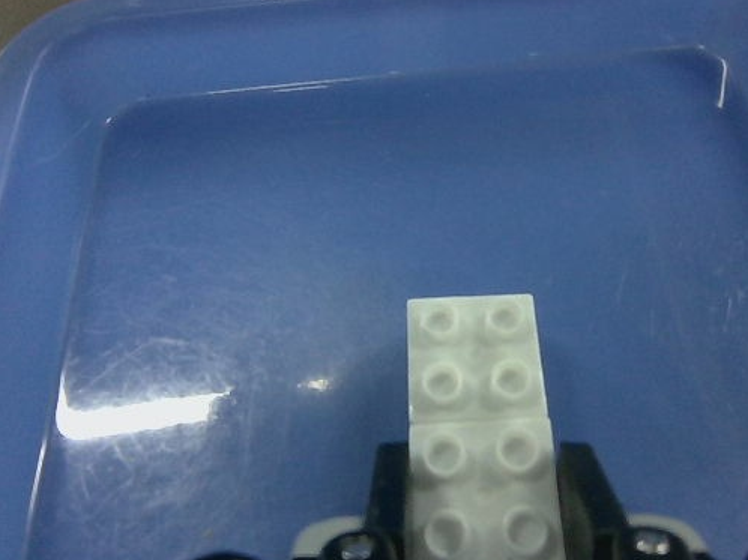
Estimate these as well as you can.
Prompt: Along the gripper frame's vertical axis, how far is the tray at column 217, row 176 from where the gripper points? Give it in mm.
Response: Up: 72 mm

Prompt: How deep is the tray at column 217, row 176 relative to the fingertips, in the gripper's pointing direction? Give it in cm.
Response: 7.2 cm

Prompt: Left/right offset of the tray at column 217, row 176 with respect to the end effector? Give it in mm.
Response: Left: 82 mm

